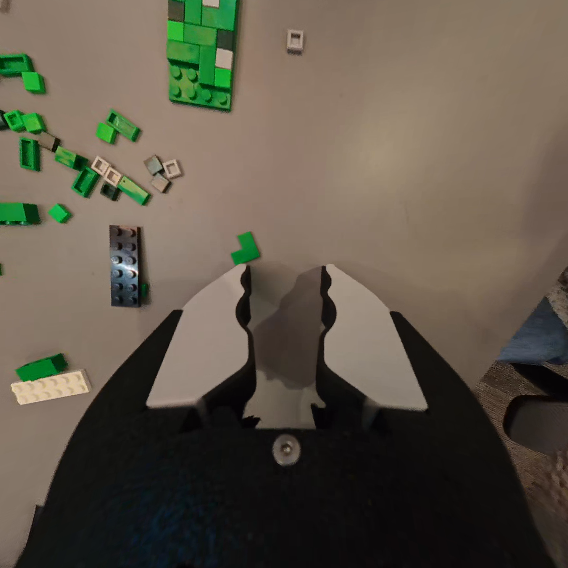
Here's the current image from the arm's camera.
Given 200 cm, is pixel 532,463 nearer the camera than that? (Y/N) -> Y
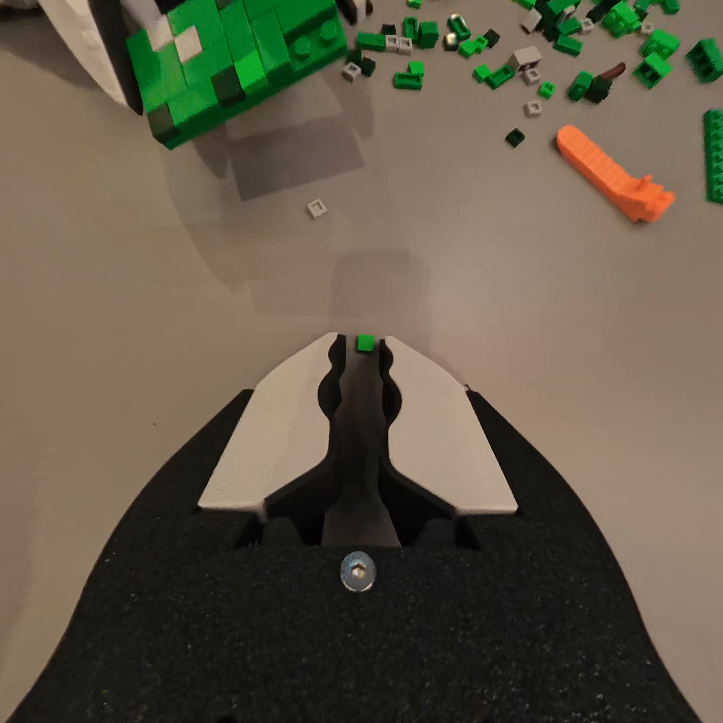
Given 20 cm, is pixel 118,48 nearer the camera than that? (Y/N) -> Y
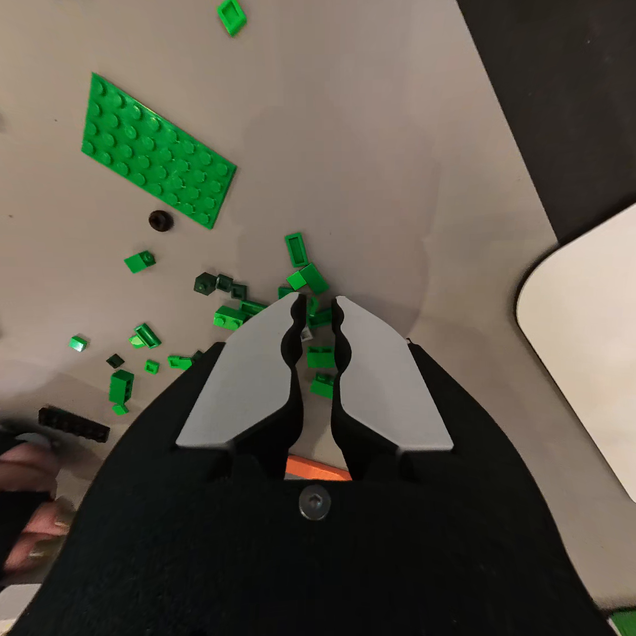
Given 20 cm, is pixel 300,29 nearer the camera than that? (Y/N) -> Y
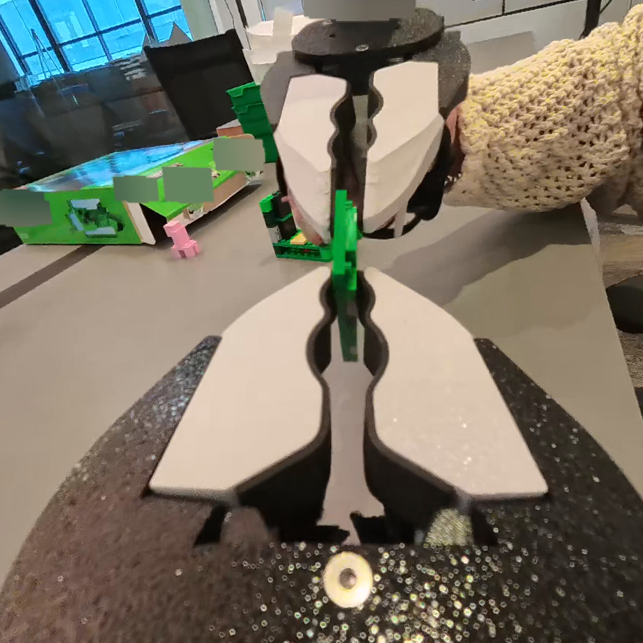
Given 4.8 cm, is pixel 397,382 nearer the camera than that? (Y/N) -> N
